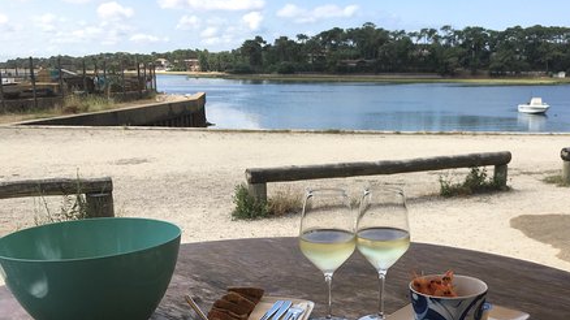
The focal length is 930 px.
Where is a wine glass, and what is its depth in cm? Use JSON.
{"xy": [327, 249], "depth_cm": 115.6}
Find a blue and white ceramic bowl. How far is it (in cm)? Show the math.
Position in the image: (452, 311)
Edge pixels: (415, 319), (484, 303)
Apparent size = √((484 − 415)² + (319 − 303)²) = 71 px
True size ≈ 8.4 cm
Depth = focal length × true size / apparent size = 930 × 8.4 / 71 = 110.0 cm
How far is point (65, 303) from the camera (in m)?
1.10
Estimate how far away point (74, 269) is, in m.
1.08
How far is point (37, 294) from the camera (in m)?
1.10
